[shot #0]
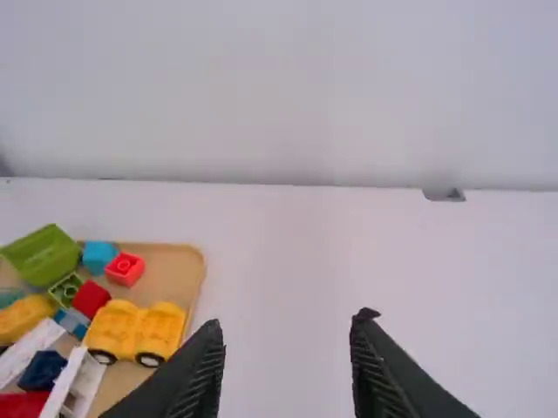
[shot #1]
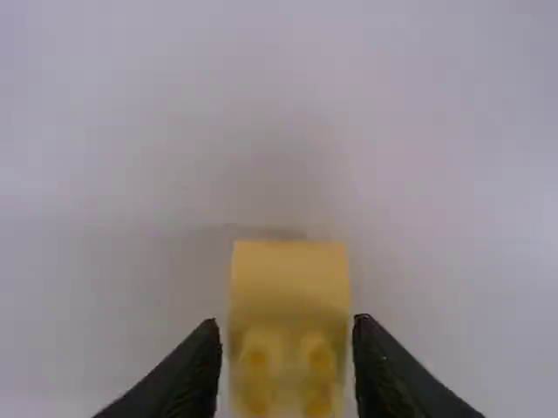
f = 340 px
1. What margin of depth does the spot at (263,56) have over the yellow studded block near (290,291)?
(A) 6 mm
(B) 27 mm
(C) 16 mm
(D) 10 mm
(B) 27 mm
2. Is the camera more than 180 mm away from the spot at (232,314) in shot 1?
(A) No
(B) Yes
(A) No
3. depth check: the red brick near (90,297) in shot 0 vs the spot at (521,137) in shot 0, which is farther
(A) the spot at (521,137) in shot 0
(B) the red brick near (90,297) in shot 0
(A) the spot at (521,137) in shot 0
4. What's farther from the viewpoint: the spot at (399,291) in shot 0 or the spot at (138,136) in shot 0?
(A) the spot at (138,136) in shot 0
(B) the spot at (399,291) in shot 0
(A) the spot at (138,136) in shot 0
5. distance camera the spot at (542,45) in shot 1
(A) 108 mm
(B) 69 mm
(A) 108 mm
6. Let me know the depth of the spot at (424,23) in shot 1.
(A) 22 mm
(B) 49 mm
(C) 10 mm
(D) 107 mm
(D) 107 mm
